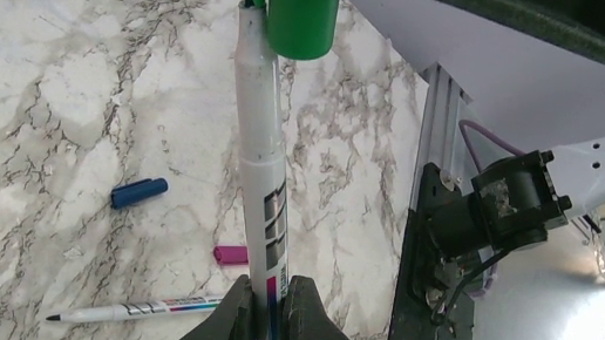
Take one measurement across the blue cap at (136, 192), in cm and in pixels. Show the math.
True span ≈ 4.1 cm
Edge pixels: (111, 200), (167, 184)
Span in the image = sqrt((167 - 111)^2 + (200 - 184)^2) = 58 px
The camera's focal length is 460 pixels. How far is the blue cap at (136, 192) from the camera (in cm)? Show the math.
Depth = focal length * true span / span in the image = 460 * 4.1 / 58 = 32.5 cm
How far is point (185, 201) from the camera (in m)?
0.343
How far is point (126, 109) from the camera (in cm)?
33.7
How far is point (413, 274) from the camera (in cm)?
48.2
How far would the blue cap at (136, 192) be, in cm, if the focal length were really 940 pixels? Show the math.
Depth = focal length * true span / span in the image = 940 * 4.1 / 58 = 66.4 cm
